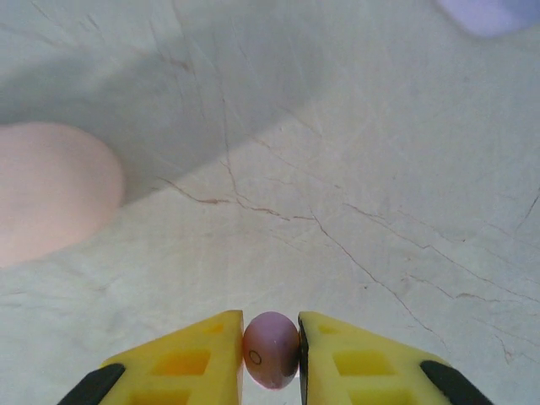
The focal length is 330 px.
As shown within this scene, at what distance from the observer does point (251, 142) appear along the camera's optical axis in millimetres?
137

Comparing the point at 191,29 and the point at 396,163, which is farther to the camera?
the point at 396,163

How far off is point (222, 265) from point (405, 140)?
0.100 m

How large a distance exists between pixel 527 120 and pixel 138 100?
18.4 centimetres

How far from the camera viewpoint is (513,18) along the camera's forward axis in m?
0.130

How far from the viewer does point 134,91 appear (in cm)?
12.5

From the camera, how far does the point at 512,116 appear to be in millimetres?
163

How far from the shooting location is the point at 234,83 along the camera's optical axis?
13.2 centimetres

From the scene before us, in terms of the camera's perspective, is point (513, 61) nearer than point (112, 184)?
No

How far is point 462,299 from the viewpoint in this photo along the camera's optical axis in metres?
0.173

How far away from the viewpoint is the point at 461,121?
0.157m

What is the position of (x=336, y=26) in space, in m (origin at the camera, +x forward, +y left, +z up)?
(0.138, -0.029, 0.074)

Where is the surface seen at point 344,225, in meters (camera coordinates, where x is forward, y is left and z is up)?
(0.152, -0.036, -0.010)

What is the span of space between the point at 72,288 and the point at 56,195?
42 millimetres

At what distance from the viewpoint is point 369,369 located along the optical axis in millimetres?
71

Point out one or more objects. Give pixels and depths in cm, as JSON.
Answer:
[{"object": "lilac earbud", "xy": [270, 348], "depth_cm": 8.1}, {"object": "counter", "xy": [354, 186], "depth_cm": 15.0}, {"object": "pink oval case", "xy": [51, 198], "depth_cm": 11.0}]

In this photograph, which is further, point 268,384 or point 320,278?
point 320,278

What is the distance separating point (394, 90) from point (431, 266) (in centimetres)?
8.8
